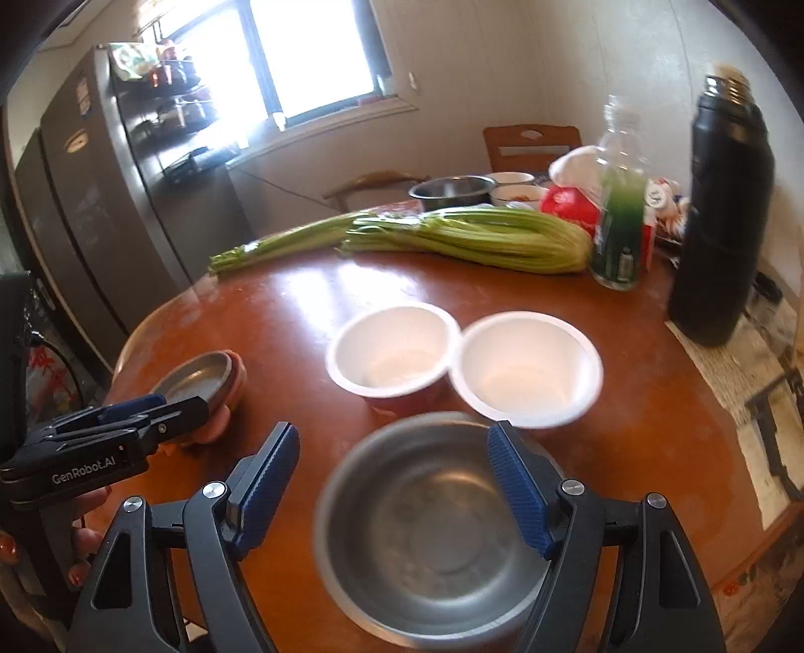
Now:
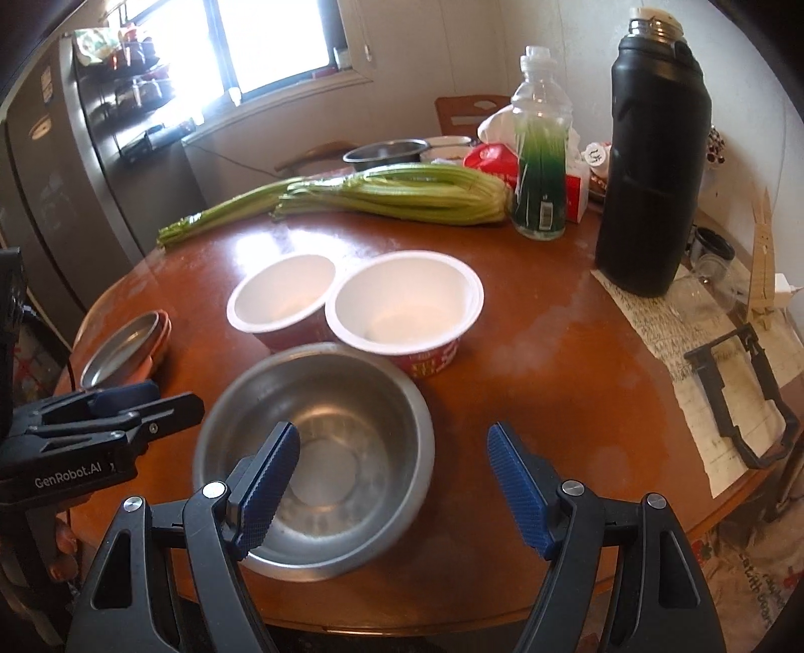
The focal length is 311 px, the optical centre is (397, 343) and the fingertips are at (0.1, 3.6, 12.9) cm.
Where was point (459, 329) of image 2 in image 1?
[586, 401]
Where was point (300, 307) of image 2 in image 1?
[412, 367]
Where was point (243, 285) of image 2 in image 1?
[339, 336]
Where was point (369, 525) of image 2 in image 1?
[496, 590]
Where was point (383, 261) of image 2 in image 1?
[498, 321]
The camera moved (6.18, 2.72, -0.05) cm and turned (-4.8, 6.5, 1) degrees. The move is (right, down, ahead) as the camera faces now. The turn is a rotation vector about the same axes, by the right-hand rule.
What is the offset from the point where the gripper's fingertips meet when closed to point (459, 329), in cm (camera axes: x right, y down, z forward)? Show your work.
Match in image 1: (586, 401)
Lens distortion: too large to triangulate
Estimated depth ≈ 18.1 cm
Right of the camera = (x - centre x) · depth / focal length = (459 - 397) · 18.1 / 311 = 3.6 cm
Down from the camera = (y - centre y) · depth / focal length = (329 - 343) · 18.1 / 311 = -0.8 cm
From the fingertips = (right, down, depth) - fingertips = (3.6, -0.8, 18.1) - (0.1, 3.6, 12.9) = (3.5, -4.4, 5.2) cm
Is that point where the fingertips would close? no
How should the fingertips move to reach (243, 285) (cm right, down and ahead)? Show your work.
Match in image 1: (339, 336)
Lens distortion: too large to triangulate
Estimated depth ≈ 25.9 cm
Right of the camera ≈ -14.2 cm
Down from the camera ≈ -5.4 cm
From the fingertips = (right, down, depth) - fingertips = (-14.2, -5.4, 25.9) - (0.1, 3.6, 12.9) = (-14.3, -9.0, 13.0) cm
Is that point where the fingertips would close? no
